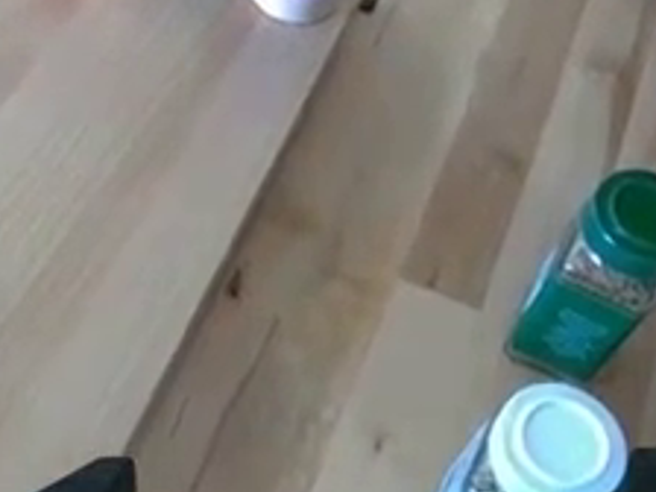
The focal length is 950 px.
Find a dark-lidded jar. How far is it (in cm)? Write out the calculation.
Pixel: (634, 235)
Opposite edges: (561, 246), (649, 310)
Apparent size = √((649 − 561)² + (310 − 246)²) = 109 px
Actual size ≈ 4.3 cm
Distance = focal length × actual size ÷ apparent size = 950 × 4.3 ÷ 109 = 37.5 cm
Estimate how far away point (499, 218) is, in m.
0.497
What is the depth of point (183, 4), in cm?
47.9
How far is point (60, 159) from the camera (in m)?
0.425
